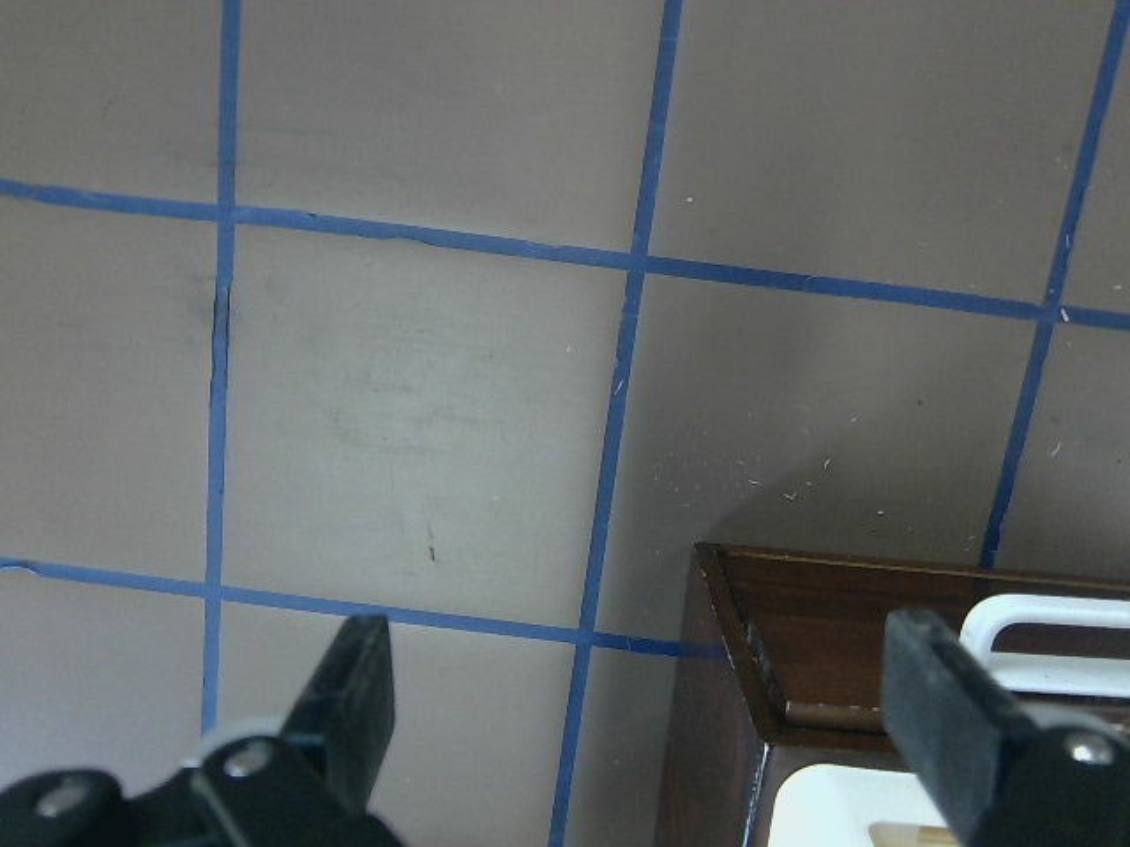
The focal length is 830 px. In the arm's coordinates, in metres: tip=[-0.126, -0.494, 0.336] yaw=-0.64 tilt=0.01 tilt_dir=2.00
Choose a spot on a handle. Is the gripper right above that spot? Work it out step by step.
Handle: at (1042, 674)
Spot straight below the gripper: (614, 371)
Gap right in the image ≈ 0.177 m
Gap up in the image ≈ -0.109 m
Image right, in the arm's axes = (cos(yaw), sin(yaw)) = (cos(-0.64), sin(-0.64)) = (0.802, -0.597)
Image up, in the arm's axes = (-sin(yaw), cos(yaw)) = (0.597, 0.802)
Move = gap right * image right + gap up * image up = 0.177 * (0.802, -0.597) + (-0.109) * (0.597, 0.802) = (0.077, -0.193) m
Target = tip + move = (-0.126, -0.494) + (0.077, -0.193) = (-0.049, -0.687) m
Distance to move = sqrt(0.077^2 + (-0.193)^2) = 0.208 m
Lined up (within 0.02 m)? 0.208 >= 0.02, so no
